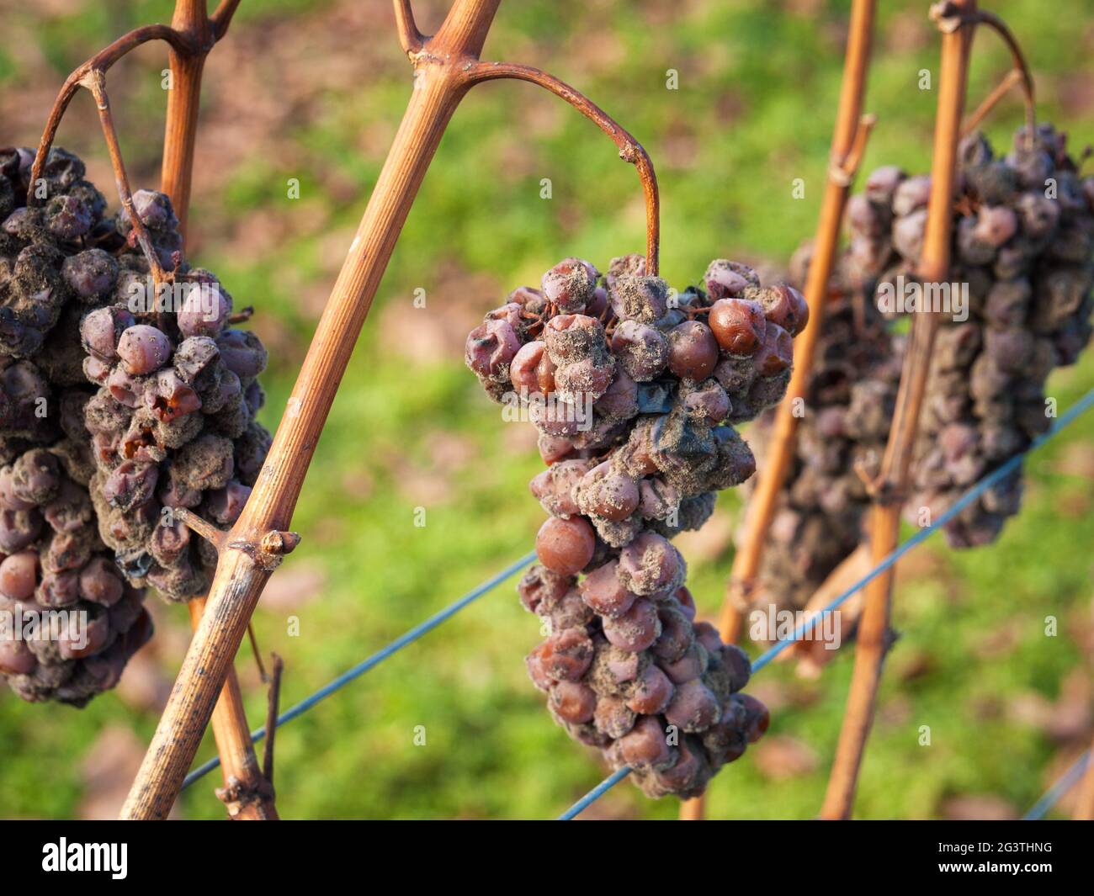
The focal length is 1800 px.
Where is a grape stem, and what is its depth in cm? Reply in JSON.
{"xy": [604, 124], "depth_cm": 44.8}
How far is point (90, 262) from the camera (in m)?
0.466
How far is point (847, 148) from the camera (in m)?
0.664
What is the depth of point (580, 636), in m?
0.493
